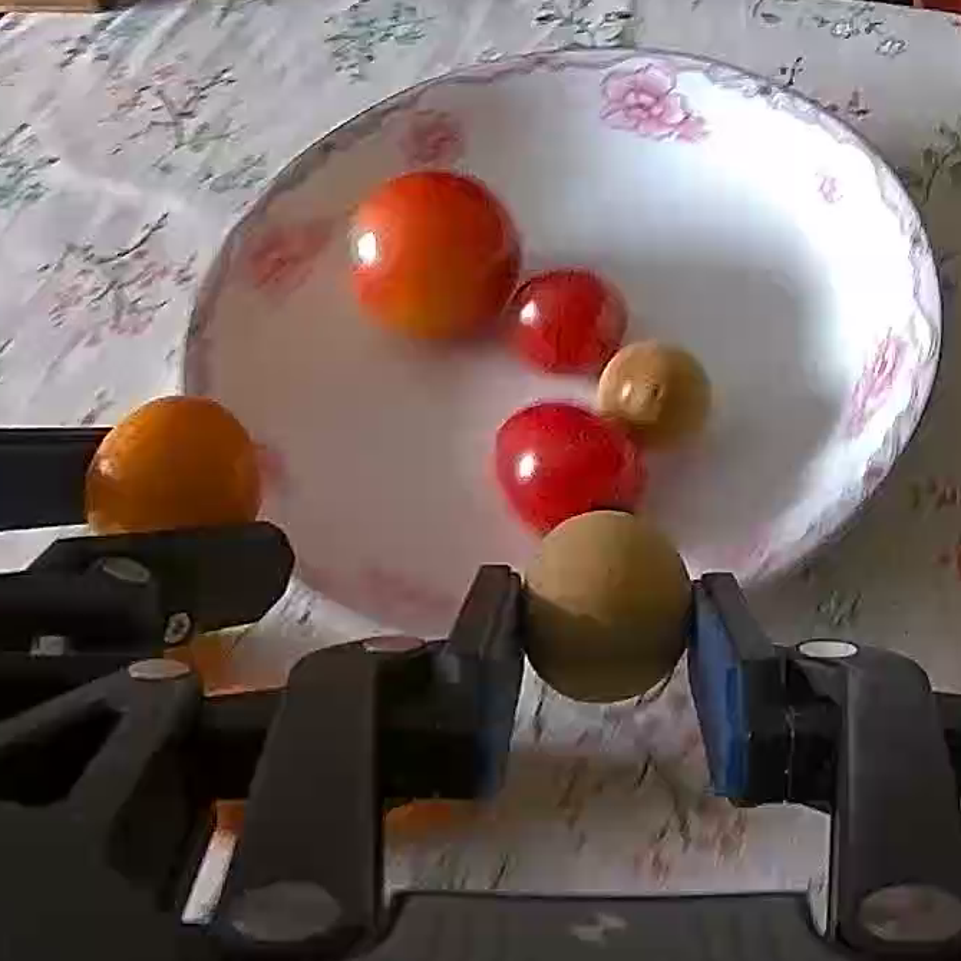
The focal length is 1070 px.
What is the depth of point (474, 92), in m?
0.307
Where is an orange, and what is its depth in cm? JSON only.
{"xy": [174, 465], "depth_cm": 17.5}
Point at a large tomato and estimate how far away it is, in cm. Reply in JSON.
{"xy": [435, 253], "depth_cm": 25.6}
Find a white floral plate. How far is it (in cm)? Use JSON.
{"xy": [891, 271], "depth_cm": 25.0}
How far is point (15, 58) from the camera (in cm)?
41.1
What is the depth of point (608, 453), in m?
0.222
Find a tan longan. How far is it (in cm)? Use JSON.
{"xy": [654, 393], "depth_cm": 23.4}
